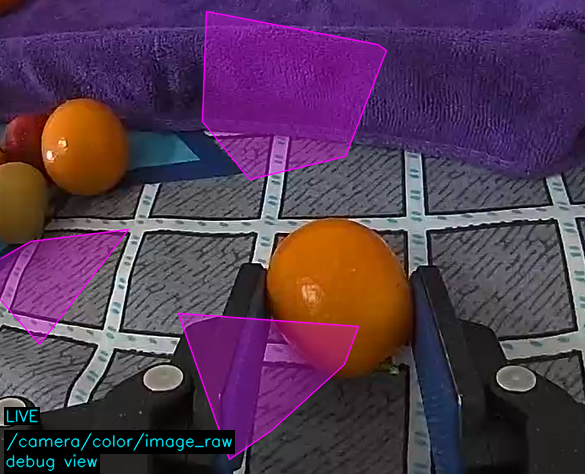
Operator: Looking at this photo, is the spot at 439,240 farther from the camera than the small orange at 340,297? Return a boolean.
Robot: True
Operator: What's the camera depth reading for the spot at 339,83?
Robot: 14.6cm
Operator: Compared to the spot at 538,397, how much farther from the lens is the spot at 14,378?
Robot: 6.2cm
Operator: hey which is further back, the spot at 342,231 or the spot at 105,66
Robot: The spot at 105,66
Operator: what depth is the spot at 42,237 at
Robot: 16.5cm
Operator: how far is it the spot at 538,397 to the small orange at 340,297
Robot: 4.4cm
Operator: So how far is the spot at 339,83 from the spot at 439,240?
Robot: 5.4cm
